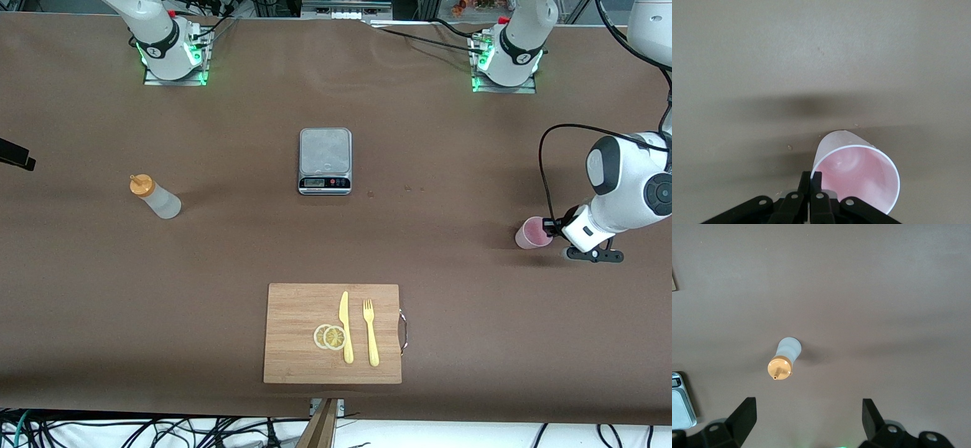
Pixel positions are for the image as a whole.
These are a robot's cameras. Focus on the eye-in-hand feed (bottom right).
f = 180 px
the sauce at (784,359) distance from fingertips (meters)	0.257
